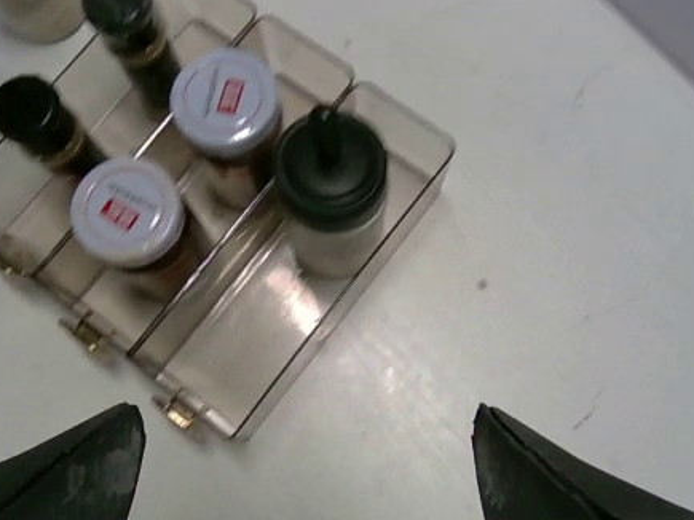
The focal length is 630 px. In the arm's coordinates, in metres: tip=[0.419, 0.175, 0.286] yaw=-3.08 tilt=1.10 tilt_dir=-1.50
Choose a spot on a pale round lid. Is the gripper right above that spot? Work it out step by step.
Pale round lid: pixel (126, 204)
Going straight down, the gripper lands at: (331, 463)
Gap right in the image ≈ -0.112 m
Gap up in the image ≈ 0.136 m
Image right, in the arm's axes = (cos(yaw), sin(yaw)) = (cos(-3.08), sin(-3.08)) = (-0.998, -0.062)
Image up, in the arm's axes = (-sin(yaw), cos(yaw)) = (0.062, -0.998)
Move = gap right · image right + gap up · image up = -0.112 · (-0.998, -0.062) + 0.136 · (0.062, -0.998) = (0.120, -0.129) m
Target = tip + move = (0.419, 0.175) + (0.120, -0.129) = (0.539, 0.046) m
Length of the move = √(0.120² + (-0.129)²) = 0.176 m
Lined up (within 0.02 m)? 0.176 ≥ 0.02, so no
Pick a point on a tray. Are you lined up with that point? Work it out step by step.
Tray: pixel (222, 350)
Going straight down, the gripper lands at: (331, 463)
Gap right in the image ≈ -0.075 m
Gap up in the image ≈ 0.076 m
Image right, in the arm's axes = (cos(yaw), sin(yaw)) = (cos(-3.08), sin(-3.08)) = (-0.998, -0.062)
Image up, in the arm's axes = (-sin(yaw), cos(yaw)) = (0.062, -0.998)
Move = gap right · image right + gap up · image up = -0.075 · (-0.998, -0.062) + 0.076 · (0.062, -0.998) = (0.080, -0.071) m
Target = tip + move = (0.419, 0.175) + (0.080, -0.071) = (0.499, 0.104) m
Length of the move = √(0.080² + (-0.071)²) = 0.107 m
Lined up (within 0.02 m)? 0.107 ≥ 0.02, so no
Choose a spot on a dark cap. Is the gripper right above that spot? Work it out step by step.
Dark cap: pixel (331, 157)
Going straight down, the gripper lands at: (331, 463)
Gap right in the image ≈ 0.001 m
Gap up in the image ≈ 0.149 m
Image right, in the arm's axes = (cos(yaw), sin(yaw)) = (cos(-3.08), sin(-3.08)) = (-0.998, -0.062)
Image up, in the arm's axes = (-sin(yaw), cos(yaw)) = (0.062, -0.998)
Move = gap right · image right + gap up · image up = 0.001 · (-0.998, -0.062) + 0.149 · (0.062, -0.998) = (0.008, -0.149) m
Target = tip + move = (0.419, 0.175) + (0.008, -0.149) = (0.427, 0.026) m
Length of the move = √(0.008² + (-0.149)²) = 0.149 m
Lined up (within 0.02 m)? 0.149 ≥ 0.02, so no
